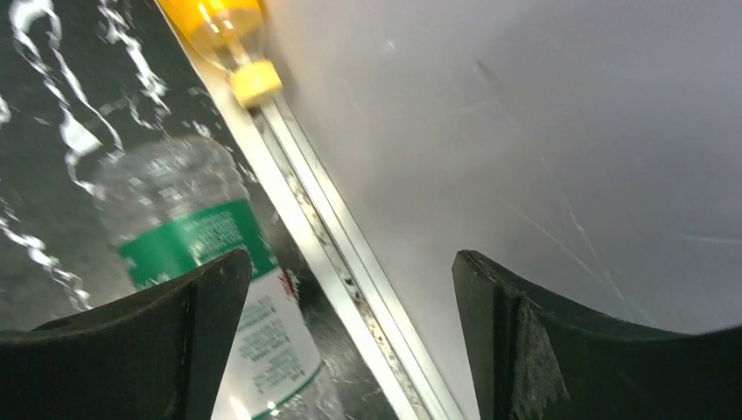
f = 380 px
1. For someone standing in front of the camera and facing it, is the yellow plastic juice bottle seen at (217,24) to their left or right?
Right.
2. If you guide a person sharing the camera's view toward the yellow plastic juice bottle seen at (217,24) by clock directions, with 12 straight ahead, is it closer to 9 o'clock or 3 o'clock?
9 o'clock.
